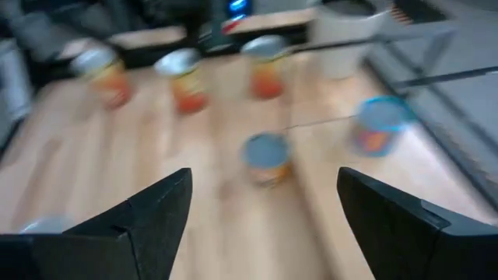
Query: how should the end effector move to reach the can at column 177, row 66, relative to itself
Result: 13.0 cm left, 1.8 cm up and 35.2 cm forward.
